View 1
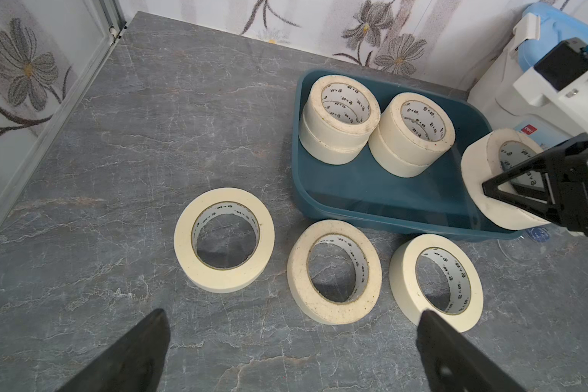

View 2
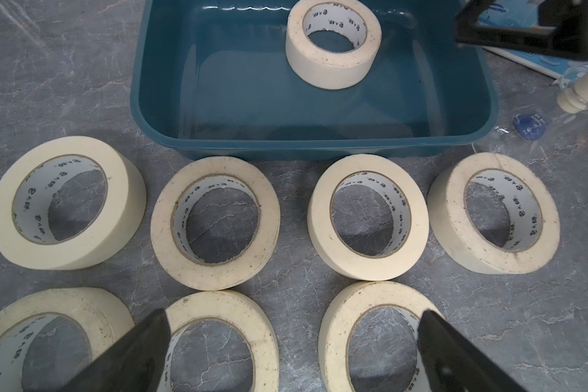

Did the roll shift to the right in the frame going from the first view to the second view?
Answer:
yes
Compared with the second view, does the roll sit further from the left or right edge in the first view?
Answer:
right
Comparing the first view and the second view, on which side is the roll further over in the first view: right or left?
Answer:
left
